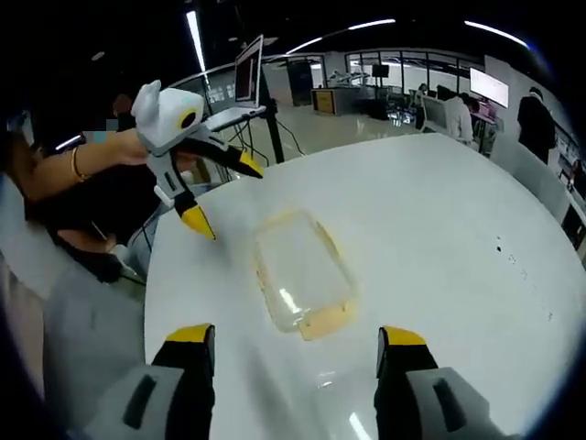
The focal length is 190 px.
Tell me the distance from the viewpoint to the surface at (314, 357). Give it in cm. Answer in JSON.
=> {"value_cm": 17.0}
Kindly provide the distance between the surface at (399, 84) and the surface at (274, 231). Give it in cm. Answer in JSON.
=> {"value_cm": 582.9}
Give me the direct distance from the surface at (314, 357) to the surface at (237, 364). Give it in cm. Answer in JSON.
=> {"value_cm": 8.5}
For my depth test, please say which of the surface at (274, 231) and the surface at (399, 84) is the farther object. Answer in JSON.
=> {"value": "surface at (399, 84)"}
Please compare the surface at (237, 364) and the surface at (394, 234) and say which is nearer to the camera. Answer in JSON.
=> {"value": "surface at (237, 364)"}
